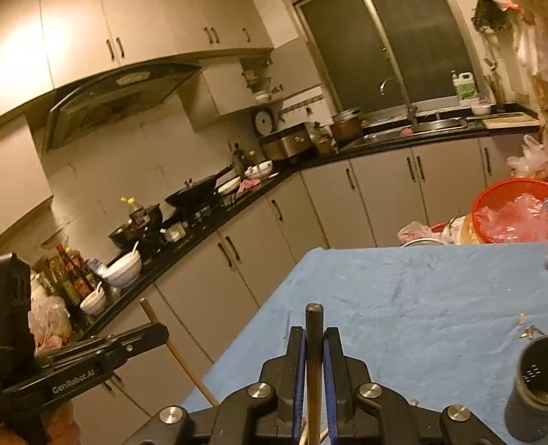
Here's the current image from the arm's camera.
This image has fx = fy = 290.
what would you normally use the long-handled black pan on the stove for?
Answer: frying or stir-frying food
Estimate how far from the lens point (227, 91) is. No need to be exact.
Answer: 1.7 m
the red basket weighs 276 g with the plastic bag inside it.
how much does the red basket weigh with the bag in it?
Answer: it weighs 276 g with the bag inside.
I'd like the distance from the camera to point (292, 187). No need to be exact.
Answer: 1.7 m
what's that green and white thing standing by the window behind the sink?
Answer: it looks like a pump bottle, probably of soap or detergent.
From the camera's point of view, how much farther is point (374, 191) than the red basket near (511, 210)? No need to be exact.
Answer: 1.0 m
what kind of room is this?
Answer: it's a kitchen with pale cabinets and a dark countertop.
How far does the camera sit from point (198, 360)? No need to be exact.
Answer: 1.1 m
